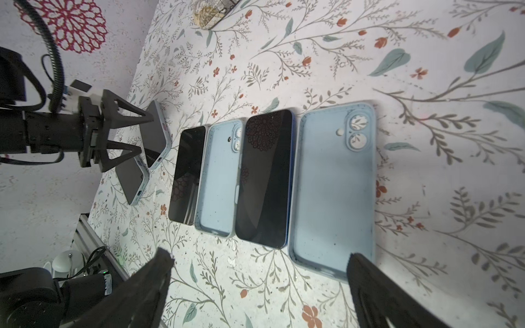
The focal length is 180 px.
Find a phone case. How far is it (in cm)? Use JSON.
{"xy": [334, 175], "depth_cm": 18.1}
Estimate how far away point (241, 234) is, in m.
0.217
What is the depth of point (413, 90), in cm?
16.1
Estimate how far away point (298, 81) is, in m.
0.229
